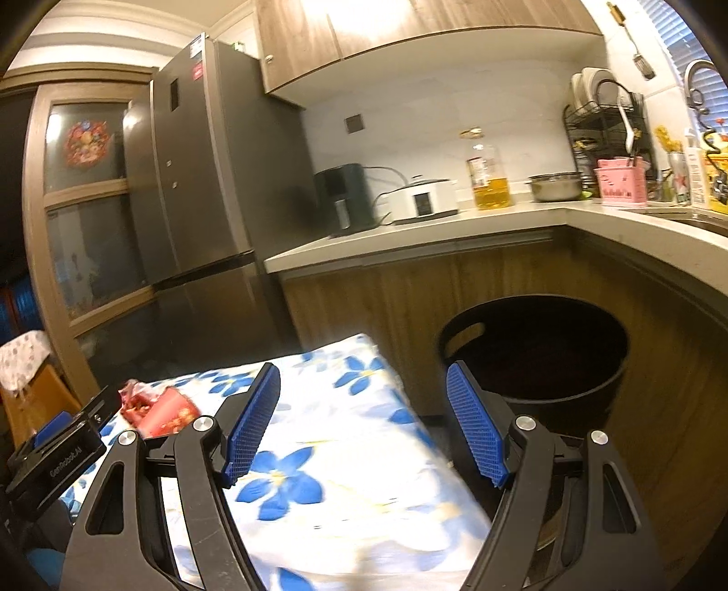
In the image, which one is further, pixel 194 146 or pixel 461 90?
pixel 461 90

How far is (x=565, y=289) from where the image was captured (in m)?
0.68

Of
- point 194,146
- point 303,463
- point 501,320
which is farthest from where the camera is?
point 194,146

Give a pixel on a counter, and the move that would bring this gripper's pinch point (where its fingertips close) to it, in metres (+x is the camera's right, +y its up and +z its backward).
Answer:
(410,237), offset (0.134, 0.208, -0.646)

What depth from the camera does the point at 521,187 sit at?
3.538ft

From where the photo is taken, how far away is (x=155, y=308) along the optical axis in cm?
116.7

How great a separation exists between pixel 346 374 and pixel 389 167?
3.630ft

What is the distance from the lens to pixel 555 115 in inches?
34.99

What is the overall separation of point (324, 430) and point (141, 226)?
1305 mm

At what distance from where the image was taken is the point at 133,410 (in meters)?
0.28

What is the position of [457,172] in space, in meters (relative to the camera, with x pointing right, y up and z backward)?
(0.439, 0.578, -1.156)

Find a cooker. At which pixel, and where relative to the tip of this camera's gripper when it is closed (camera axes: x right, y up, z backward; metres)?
(426,200), offset (0.229, 0.386, -0.825)

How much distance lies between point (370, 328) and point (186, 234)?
2.503ft

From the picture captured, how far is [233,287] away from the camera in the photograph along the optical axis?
0.90 metres

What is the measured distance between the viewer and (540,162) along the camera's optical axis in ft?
3.30

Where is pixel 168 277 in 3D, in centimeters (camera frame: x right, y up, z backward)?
(-84.5, 8.8, -101.3)

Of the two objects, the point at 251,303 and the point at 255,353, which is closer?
the point at 251,303

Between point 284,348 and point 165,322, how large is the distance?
70.1 cm

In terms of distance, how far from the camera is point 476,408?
0.08 metres
